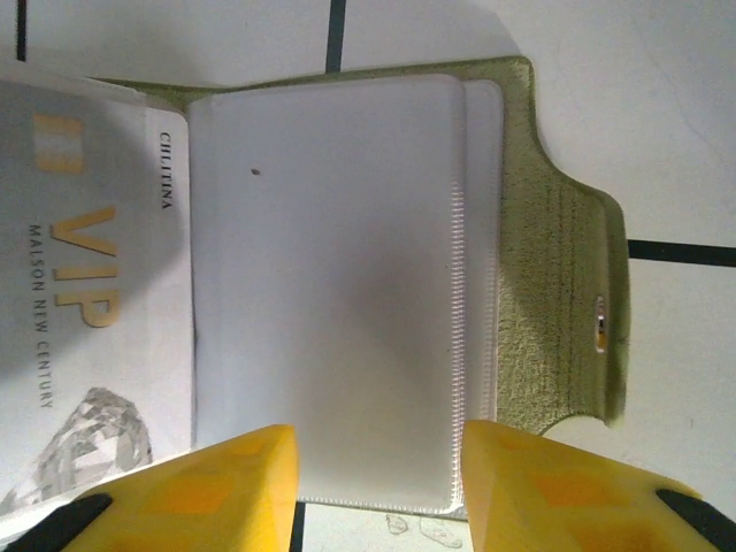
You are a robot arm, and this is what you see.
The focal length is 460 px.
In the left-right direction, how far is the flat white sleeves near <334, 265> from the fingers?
0.4 in to the left
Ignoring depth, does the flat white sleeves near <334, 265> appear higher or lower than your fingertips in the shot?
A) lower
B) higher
B
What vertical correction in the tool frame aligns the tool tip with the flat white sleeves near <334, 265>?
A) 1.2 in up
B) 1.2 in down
A
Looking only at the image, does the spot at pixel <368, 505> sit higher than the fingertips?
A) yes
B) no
B
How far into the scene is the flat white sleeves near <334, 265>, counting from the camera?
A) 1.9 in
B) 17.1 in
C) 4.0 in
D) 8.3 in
C
